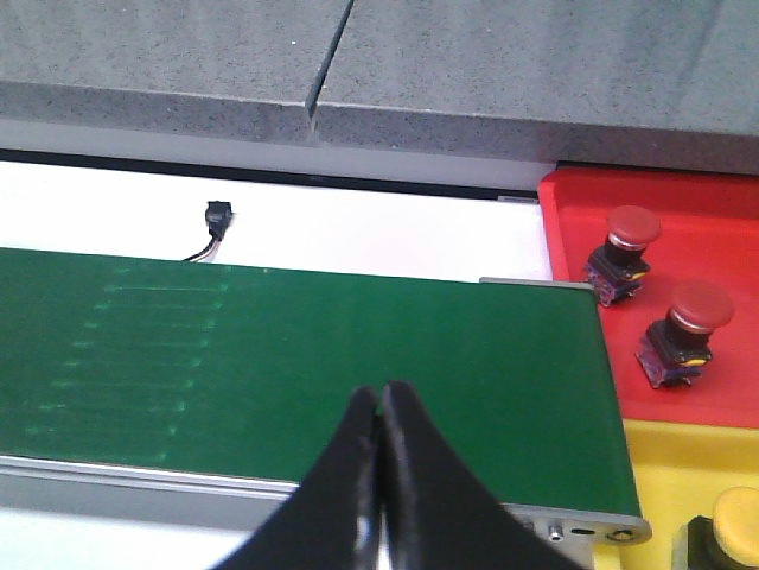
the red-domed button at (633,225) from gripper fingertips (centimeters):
36
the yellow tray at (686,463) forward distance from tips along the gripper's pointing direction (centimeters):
21
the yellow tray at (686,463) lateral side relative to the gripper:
right
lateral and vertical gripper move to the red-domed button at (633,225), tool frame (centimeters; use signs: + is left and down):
(-18, +5)
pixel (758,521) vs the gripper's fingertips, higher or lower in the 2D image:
lower
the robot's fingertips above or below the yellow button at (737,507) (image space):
above
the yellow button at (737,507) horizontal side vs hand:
right
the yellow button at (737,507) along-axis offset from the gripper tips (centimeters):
13
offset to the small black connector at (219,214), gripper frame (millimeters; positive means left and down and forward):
(+145, +64, +407)
